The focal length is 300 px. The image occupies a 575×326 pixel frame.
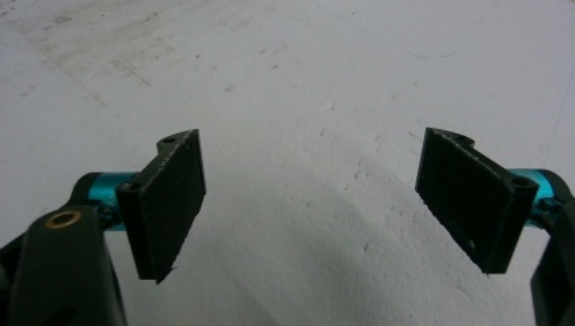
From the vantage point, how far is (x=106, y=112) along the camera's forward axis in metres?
0.137

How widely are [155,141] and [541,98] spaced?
0.747 feet

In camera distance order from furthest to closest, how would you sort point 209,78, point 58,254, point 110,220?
point 209,78 → point 110,220 → point 58,254

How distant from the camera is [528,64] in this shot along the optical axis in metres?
0.204

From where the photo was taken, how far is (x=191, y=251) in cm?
10.7

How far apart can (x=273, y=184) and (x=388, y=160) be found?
0.058 m

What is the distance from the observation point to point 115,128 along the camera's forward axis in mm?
133

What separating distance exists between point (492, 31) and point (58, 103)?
286mm

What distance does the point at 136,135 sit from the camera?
13.2cm

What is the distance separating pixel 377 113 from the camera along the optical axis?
0.521 ft

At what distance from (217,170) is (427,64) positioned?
0.496ft

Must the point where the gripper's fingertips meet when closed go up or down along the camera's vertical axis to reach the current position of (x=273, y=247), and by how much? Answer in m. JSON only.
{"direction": "down", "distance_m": 0.026}

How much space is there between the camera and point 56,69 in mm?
148

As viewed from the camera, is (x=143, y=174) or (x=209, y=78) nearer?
(x=143, y=174)

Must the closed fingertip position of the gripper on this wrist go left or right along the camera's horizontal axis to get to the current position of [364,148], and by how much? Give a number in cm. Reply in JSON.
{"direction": "right", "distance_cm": 2.9}

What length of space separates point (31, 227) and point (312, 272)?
0.272 ft

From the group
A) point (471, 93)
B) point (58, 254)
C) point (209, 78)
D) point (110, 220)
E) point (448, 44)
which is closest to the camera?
point (58, 254)

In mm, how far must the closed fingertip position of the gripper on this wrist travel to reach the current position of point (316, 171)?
22

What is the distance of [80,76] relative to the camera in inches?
5.79

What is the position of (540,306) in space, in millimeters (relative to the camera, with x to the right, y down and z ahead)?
(54, 31, 63)

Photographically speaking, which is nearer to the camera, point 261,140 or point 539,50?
point 261,140

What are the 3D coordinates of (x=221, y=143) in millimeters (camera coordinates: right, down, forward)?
(-30, -9, 135)

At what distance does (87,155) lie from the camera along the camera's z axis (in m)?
0.123

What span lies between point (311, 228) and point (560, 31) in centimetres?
27.3

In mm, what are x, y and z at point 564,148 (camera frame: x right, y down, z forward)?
(153, -8, 162)

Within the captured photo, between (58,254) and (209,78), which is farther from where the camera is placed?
(209,78)

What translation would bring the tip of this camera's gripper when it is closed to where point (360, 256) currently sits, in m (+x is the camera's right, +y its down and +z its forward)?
(0.019, 0.030, 0.002)
